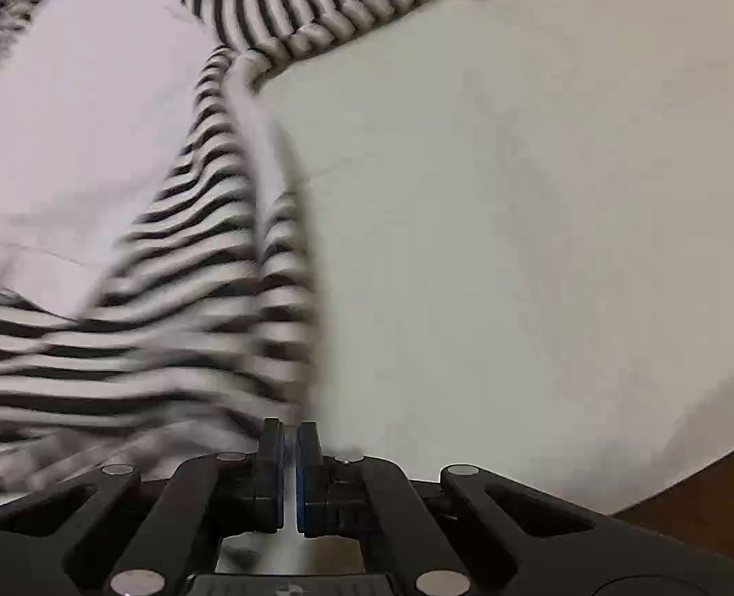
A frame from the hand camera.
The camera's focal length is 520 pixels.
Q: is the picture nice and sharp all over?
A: no, it's a bit soft and blurry, especially on the cloth towards the lower left.
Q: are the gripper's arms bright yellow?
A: no, the gripper's arms are black.
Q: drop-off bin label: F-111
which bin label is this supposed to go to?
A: it should go to the bin labelled F-111.
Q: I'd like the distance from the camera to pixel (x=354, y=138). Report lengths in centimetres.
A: About 26.3 cm
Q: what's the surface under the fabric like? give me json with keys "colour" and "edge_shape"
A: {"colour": "off-white", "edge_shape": "curved"}
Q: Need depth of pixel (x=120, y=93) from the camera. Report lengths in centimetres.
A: About 29.8 cm
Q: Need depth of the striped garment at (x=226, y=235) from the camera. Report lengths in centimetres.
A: About 22.6 cm
